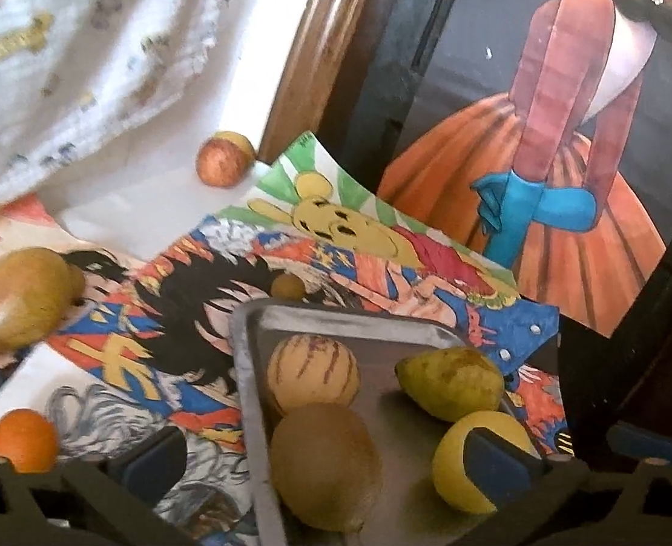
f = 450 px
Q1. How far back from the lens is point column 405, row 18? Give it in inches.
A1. ~28.5 in.

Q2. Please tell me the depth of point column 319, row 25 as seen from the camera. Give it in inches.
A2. ~21.8 in.

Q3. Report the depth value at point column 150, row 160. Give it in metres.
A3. ~0.495 m.

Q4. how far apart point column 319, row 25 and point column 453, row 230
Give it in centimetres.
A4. ~46.5 cm.

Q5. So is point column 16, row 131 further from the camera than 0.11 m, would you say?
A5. Yes.

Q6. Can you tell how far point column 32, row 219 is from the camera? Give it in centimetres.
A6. ~31.3 cm.

